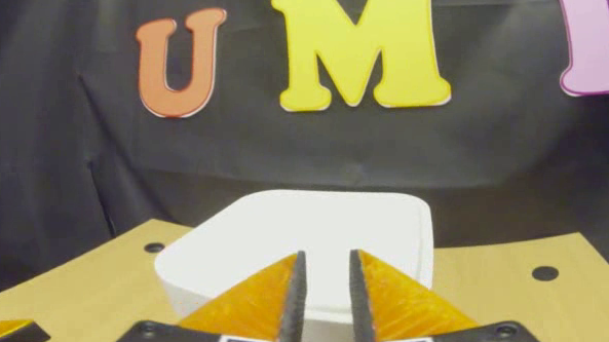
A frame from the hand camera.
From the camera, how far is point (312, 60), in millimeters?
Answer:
628
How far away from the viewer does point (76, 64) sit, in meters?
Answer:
0.871
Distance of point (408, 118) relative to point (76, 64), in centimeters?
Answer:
106.6
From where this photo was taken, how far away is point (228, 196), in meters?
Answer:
0.792
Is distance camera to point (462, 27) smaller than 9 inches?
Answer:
no
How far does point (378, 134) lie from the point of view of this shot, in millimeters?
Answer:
619
